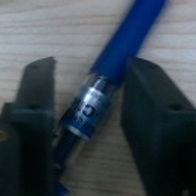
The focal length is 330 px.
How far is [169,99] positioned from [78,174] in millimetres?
47

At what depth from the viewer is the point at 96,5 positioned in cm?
12.2

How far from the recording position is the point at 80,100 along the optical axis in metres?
0.095

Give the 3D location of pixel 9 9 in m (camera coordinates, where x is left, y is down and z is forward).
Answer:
(0.034, -0.034, 0.121)

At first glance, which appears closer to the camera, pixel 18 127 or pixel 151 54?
pixel 18 127

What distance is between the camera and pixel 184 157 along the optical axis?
0.077 m

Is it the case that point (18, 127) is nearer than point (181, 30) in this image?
Yes

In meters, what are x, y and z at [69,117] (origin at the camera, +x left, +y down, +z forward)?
(0.008, 0.005, 0.094)

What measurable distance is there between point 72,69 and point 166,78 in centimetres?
4.2

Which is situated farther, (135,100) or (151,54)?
(151,54)

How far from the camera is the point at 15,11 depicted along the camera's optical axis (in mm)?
121

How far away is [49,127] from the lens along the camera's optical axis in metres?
0.072

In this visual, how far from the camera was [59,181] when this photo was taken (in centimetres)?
10.3

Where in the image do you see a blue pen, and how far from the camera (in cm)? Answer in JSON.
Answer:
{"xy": [118, 51], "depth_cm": 9.5}

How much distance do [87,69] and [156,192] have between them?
53mm

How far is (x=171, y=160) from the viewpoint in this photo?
0.250 feet

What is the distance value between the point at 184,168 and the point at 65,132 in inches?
1.30

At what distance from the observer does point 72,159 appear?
0.105m
